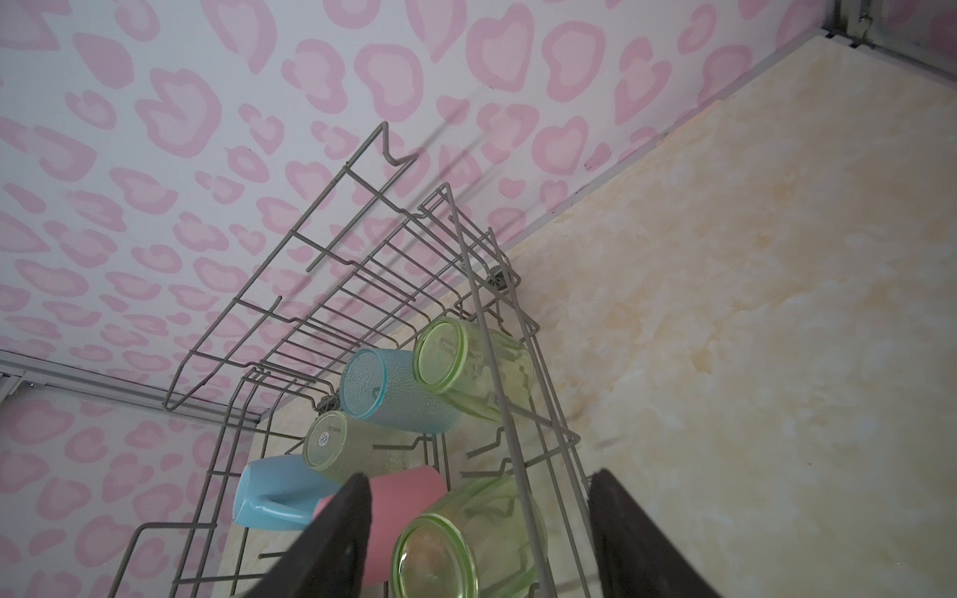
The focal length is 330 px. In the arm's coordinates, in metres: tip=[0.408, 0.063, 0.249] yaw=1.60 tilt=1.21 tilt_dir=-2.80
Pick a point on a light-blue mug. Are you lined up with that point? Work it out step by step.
Light-blue mug: pixel (280, 491)
Where the gripper would land if lowered vertically: (678, 533)
Offset right in the image ≈ -0.379 m
Offset up in the image ≈ 0.050 m
Image right, in the arm's axes = (cos(yaw), sin(yaw)) = (cos(1.60), sin(1.60)) = (-0.029, 1.000)
Image up, in the arm's axes = (-sin(yaw), cos(yaw)) = (-1.000, -0.029)
Move = offset right × image right + offset up × image up = -0.379 × (-0.029, 1.000) + 0.050 × (-1.000, -0.029) = (-0.039, -0.380) m
New position = tip + move = (0.408, 0.063) + (-0.039, -0.380) = (0.369, -0.317) m
Distance to move = √((-0.039)² + (-0.380)²) = 0.382 m
Lined up (within 0.02 m)? 0.382 ≥ 0.02, so no
